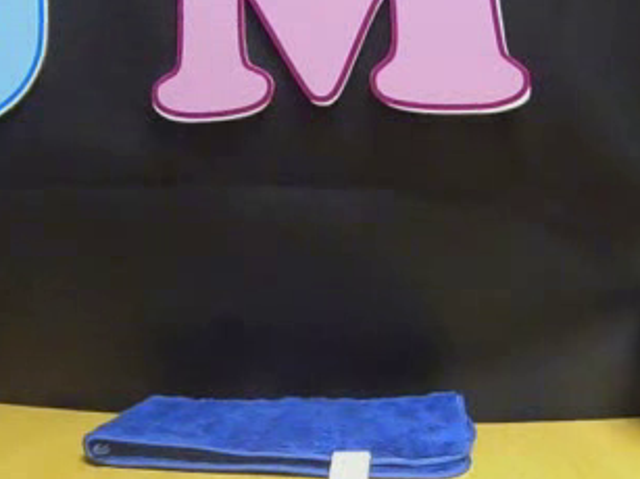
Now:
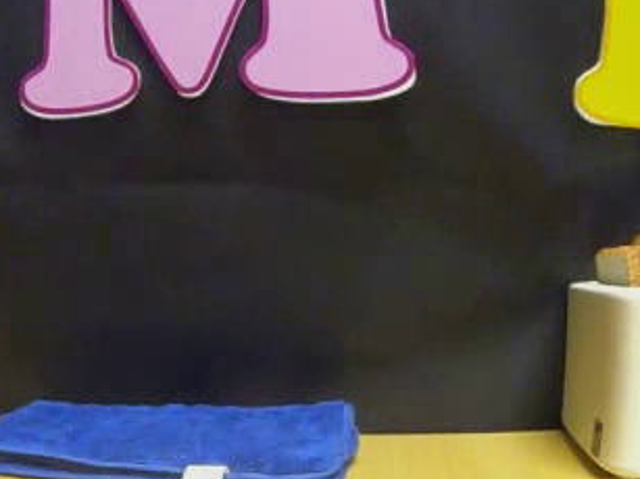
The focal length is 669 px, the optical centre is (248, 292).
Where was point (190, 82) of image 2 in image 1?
[323, 91]
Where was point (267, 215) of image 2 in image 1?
[391, 218]
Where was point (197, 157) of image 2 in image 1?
[321, 162]
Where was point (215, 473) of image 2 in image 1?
[362, 459]
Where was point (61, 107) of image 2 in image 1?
[195, 111]
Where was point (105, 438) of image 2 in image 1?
[240, 430]
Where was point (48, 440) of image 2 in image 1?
[186, 432]
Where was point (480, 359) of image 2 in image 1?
[573, 353]
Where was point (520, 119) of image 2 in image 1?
[616, 131]
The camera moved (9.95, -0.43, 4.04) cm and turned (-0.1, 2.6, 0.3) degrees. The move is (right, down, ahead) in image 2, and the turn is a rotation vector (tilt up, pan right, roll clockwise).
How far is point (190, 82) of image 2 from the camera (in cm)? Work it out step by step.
Same point in image 1: (323, 91)
Lens distortion: too large to triangulate
Depth ≈ 62.7 cm
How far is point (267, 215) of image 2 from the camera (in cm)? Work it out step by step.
Same point in image 1: (391, 218)
Lens distortion: too large to triangulate
Depth ≈ 65.5 cm
